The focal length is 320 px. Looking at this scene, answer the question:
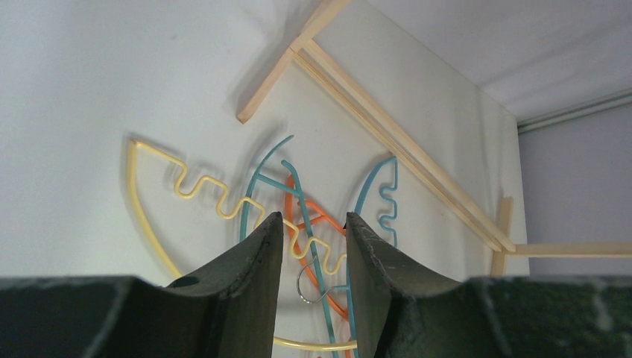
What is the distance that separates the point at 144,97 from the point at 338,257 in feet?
0.994

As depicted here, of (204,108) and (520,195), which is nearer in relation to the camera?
(204,108)

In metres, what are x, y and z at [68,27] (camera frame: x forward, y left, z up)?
(0.303, 0.237, 0.146)

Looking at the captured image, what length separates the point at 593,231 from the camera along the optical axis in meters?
0.726

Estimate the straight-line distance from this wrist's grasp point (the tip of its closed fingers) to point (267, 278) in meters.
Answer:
0.056

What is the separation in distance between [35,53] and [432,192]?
22.59 inches

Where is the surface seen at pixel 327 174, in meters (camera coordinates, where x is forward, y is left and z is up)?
(0.455, -0.014, 0.009)

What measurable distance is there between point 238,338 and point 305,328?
0.358m

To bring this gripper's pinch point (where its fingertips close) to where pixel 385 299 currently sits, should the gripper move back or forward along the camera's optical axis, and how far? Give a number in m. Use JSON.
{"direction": "back", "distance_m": 0.089}

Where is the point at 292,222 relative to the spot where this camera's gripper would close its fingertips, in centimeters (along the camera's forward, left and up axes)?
(25.2, 3.0, -3.5)

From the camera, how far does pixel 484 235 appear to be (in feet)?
2.136

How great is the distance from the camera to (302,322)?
0.388m

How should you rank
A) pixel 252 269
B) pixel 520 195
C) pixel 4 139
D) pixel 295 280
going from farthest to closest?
pixel 520 195
pixel 295 280
pixel 4 139
pixel 252 269

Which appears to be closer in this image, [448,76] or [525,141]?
[448,76]

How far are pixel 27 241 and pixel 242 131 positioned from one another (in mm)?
224

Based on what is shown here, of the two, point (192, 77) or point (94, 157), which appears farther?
point (192, 77)

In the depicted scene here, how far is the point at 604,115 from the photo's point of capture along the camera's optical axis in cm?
76.8

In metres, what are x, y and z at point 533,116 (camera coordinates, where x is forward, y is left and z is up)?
(0.874, -0.593, 0.175)

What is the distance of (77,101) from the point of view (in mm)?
296

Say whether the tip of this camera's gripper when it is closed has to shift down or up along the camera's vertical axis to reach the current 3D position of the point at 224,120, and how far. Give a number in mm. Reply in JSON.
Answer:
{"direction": "up", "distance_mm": 88}

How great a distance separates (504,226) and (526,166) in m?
0.258

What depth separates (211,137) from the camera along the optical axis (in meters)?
0.365

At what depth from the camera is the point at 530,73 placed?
0.718 meters

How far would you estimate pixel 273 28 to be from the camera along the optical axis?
447 mm

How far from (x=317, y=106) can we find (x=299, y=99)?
0.102 ft

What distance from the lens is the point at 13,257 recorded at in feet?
0.827

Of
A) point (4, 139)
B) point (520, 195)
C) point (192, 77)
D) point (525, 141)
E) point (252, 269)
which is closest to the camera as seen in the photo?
point (252, 269)
